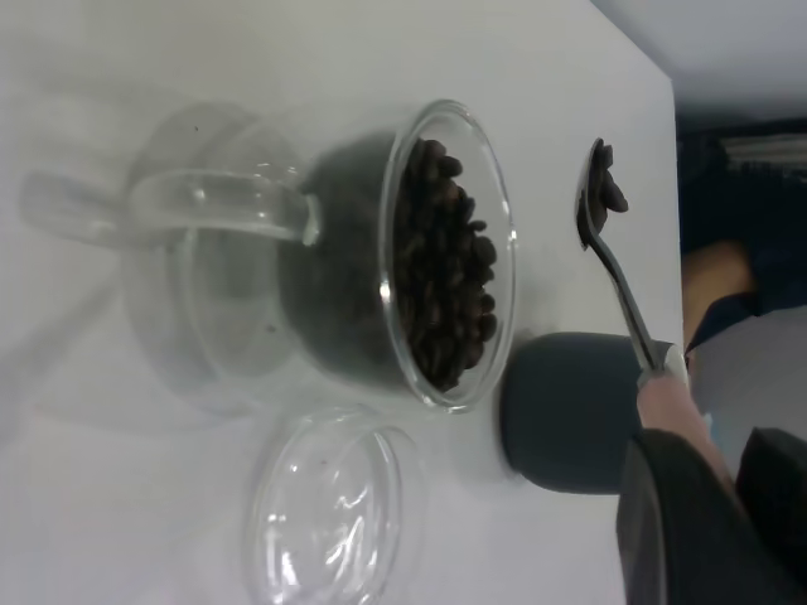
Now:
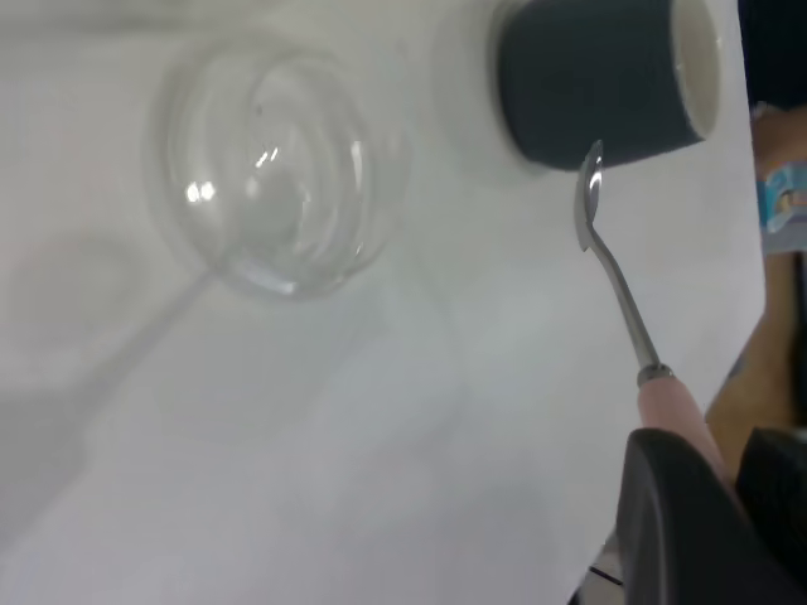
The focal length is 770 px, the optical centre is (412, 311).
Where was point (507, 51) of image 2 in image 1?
[506, 382]
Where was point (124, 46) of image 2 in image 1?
[228, 423]
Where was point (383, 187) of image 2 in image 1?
[398, 517]
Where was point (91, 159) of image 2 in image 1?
[184, 530]
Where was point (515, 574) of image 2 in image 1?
out of view
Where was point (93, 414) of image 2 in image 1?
out of view
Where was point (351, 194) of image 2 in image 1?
[372, 529]
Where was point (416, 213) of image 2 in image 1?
[420, 538]
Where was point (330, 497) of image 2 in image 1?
out of view
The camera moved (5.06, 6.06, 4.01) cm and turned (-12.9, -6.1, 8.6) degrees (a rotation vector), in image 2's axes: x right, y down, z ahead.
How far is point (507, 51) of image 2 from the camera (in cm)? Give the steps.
In image 1: (506, 382)
Lens distortion: small
With the camera's turn undone = (506, 382) rotated by (12.9, 6.1, -8.6) degrees = (588, 186)
Disparity in y = 186 - 51 = 135 px
Pixels from centre = 186 - 311 = -125 px
Depth = (focal length × move down - pixels from centre × move ahead) / disparity = (770 × 6.06 - (-125) × 4.01) / 135 = (4666.2 - (-501.25)) / 135 = 5167.45 / 135 = 38.3 cm
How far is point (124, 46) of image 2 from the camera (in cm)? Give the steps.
In image 1: (228, 423)
Lens distortion: small
With the camera's turn undone = (228, 423) rotated by (12.9, 6.1, -8.6) degrees = (320, 268)
Disparity in y = 268 - 46 = 222 px
Pixels from centre = 268 - 311 = -43 px
Depth = (focal length × move down - pixels from centre × move ahead) / disparity = (770 × 6.06 - (-43) × 4.01) / 222 = (4666.2 - (-172.43)) / 222 = 4838.63 / 222 = 21.8 cm
